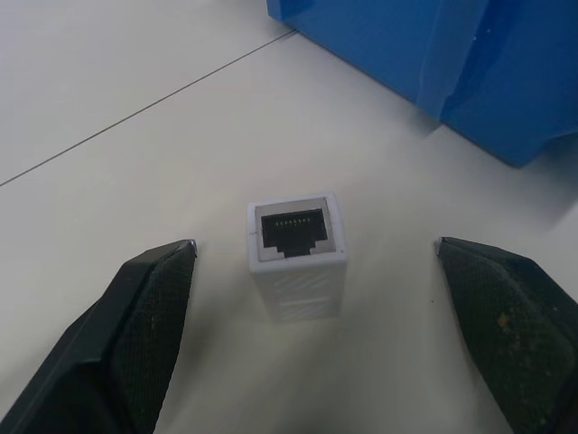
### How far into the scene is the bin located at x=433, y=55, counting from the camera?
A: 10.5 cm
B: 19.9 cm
A

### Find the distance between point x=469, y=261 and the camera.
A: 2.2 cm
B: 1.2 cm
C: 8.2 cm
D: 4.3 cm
C

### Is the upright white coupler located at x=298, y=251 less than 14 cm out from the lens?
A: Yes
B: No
A

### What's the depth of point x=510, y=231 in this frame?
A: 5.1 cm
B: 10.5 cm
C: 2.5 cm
B

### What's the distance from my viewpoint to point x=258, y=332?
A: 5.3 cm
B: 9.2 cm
B

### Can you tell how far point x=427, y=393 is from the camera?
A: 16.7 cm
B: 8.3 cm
B

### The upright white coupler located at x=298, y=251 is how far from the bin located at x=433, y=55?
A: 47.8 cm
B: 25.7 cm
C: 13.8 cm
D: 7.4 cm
D

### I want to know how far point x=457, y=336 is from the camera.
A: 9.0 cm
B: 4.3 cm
A

